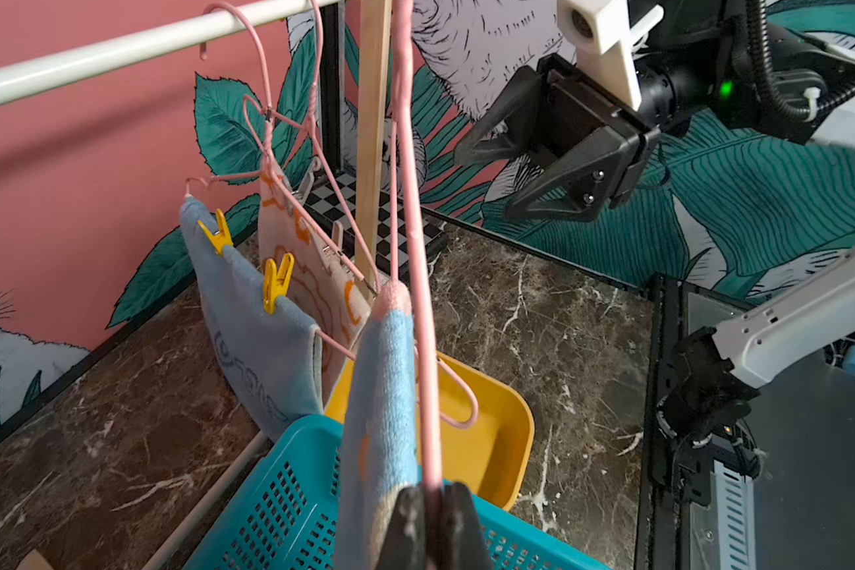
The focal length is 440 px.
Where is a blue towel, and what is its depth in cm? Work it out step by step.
Pixel: (266, 345)
Edge pixels: (184, 203), (308, 414)
Size in the image = √((308 − 184)² + (414 − 203)²) = 245 px
Real size ≈ 25.5 cm
Distance from the camera = focal length × real size / size in the image = 440 × 25.5 / 245 = 45.8 cm
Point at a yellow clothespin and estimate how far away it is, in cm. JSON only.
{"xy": [275, 274], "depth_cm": 39.8}
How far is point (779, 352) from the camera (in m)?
0.48
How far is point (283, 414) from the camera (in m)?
0.49
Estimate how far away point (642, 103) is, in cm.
30.1
